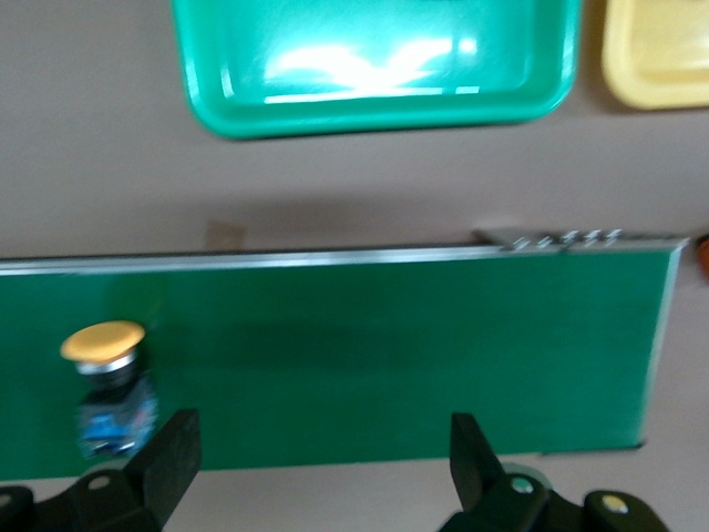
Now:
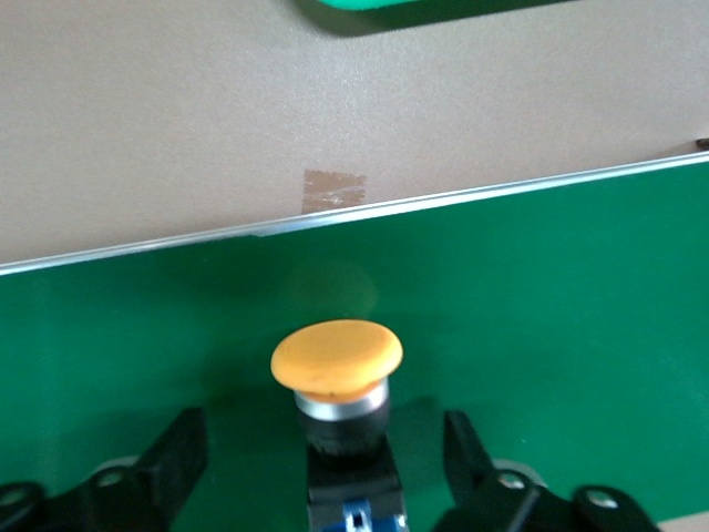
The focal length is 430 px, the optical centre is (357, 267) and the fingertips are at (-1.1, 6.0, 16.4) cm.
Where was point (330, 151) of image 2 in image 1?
[223, 211]
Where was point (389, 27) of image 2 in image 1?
[262, 139]
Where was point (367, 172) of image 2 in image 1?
[247, 226]
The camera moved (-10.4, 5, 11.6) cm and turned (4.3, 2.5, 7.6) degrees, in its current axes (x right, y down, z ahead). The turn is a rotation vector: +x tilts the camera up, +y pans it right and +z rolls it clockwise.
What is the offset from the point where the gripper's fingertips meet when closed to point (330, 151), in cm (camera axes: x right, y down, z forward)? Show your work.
Same point in image 1: (223, 211)
Lens distortion: small
Without the rotation = (223, 211) rotated by (-4.3, -2.5, -7.6) degrees = (199, 262)
Shift in x = 199 - 330 = -131 px
Pixels from centre = 199 - 357 = -158 px
Depth = (focal length × move right - pixels from centre × move ahead) / shift = (430 × (-10.4) - (-158) × 11.6) / (-131) = (-4472 - (-1832.8)) / (-131) = -2639.2 / (-131) = 20.1 cm
Right of the camera = (x - centre x) × depth / focal length = (330 - 357) × 20.1 / 430 = -1.3 cm
Down from the camera = (y - centre y) × depth / focal length = (151 - 267) × 20.1 / 430 = -5.4 cm
Offset = (right, down, depth) - fingertips = (-1.3, -5.4, 20.1) - (-1.1, 6.0, 16.4) = (-0.2, -11.4, 3.7) cm
Between the fingers? no
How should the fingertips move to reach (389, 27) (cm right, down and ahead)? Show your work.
Same point in image 1: (262, 139)
Lens distortion: small
Without the rotation = (262, 139) rotated by (-4.3, -2.5, -7.6) degrees = (230, 187)
Shift in y = 187 - 27 = 160 px
Pixels from centre = 187 - 267 = -80 px
Depth = (focal length × move down - pixels from centre × move ahead) / shift = (430 × 5 - (-80) × 11.6) / 160 = (2150 - (-928)) / 160 = 3078 / 160 = 19.2 cm
Right of the camera = (x - centre x) × depth / focal length = (389 - 357) × 19.2 / 430 = 1.4 cm
Down from the camera = (y - centre y) × depth / focal length = (27 - 267) × 19.2 / 430 = -10.7 cm
Offset = (right, down, depth) - fingertips = (1.4, -10.7, 19.2) - (-1.1, 6.0, 16.4) = (2.5, -16.7, 2.8) cm
Between the fingers? no
